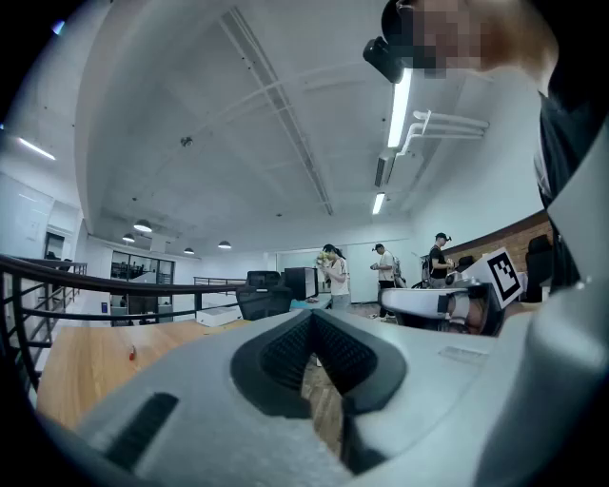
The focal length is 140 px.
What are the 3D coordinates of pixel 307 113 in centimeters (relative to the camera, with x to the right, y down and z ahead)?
(-2.8, -201.6, 183.9)

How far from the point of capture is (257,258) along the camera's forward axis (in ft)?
18.250

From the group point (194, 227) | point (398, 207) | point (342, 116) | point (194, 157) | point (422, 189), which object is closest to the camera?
point (342, 116)

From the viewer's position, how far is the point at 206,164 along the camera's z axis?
8.810ft

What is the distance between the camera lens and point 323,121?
1993 millimetres

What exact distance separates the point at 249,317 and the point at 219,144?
3124mm

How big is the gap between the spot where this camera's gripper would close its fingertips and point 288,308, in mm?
1323

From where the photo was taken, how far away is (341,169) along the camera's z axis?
10.625ft

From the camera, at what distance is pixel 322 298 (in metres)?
2.181

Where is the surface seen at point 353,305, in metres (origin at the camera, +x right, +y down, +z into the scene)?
(1.546, 2.306, 4.687)

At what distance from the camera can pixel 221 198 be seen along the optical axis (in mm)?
4052

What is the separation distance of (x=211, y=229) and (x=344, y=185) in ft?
18.932

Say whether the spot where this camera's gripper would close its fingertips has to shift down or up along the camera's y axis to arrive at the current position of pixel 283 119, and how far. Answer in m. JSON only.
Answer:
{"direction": "up", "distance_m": 1.976}

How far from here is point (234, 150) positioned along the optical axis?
8.247 ft

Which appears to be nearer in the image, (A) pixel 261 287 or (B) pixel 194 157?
(A) pixel 261 287

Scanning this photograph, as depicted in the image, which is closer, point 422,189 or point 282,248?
point 422,189

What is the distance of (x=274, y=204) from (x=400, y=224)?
462.9 cm

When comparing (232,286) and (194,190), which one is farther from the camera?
(194,190)

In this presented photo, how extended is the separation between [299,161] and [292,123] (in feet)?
3.454

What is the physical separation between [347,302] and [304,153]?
2894mm

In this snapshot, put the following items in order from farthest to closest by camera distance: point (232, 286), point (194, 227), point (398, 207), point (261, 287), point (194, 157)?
point (194, 227) > point (398, 207) > point (194, 157) > point (232, 286) > point (261, 287)

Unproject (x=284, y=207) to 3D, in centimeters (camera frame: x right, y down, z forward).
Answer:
(-92.7, -119.3, 510.1)

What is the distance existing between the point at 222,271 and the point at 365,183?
6.528 meters

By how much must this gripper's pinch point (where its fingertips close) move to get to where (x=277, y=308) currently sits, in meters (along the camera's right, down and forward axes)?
(-0.310, 0.589, 1.148)

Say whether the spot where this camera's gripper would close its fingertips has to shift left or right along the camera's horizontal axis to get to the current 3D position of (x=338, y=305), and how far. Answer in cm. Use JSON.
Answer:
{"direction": "right", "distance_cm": 42.2}

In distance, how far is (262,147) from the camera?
8.420 ft

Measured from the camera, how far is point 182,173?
272.9 cm
